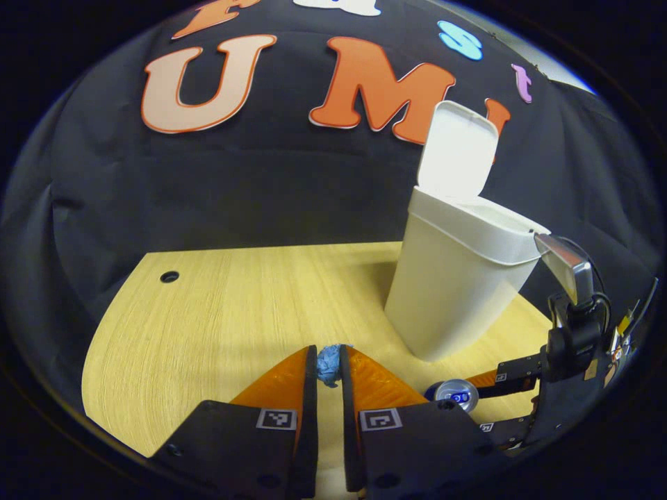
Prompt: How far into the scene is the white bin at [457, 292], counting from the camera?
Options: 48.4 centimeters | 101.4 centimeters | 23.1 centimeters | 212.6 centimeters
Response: 23.1 centimeters

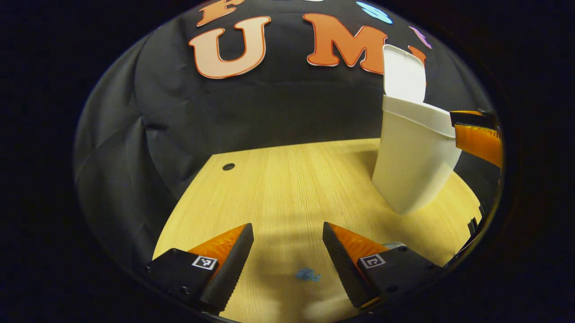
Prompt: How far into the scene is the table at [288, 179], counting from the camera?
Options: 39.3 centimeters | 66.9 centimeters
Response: 39.3 centimeters

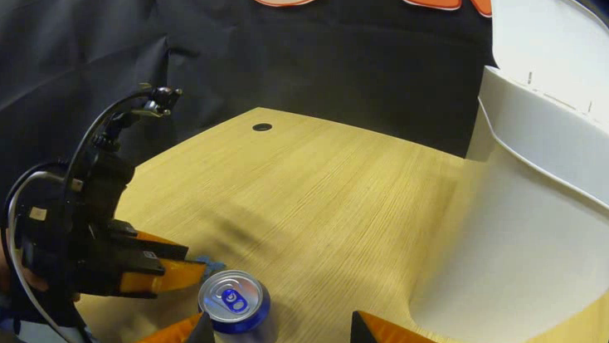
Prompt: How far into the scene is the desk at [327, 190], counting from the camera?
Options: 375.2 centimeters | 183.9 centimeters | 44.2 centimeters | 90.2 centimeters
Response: 44.2 centimeters

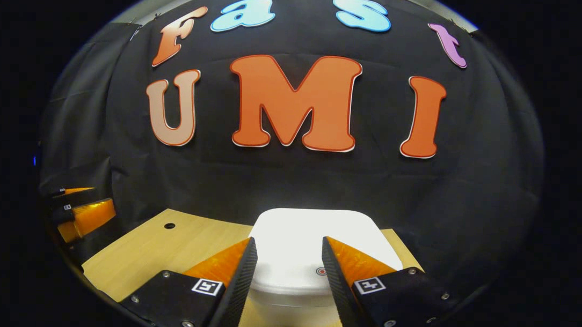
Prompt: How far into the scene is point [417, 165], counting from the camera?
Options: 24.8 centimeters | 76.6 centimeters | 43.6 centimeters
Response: 43.6 centimeters

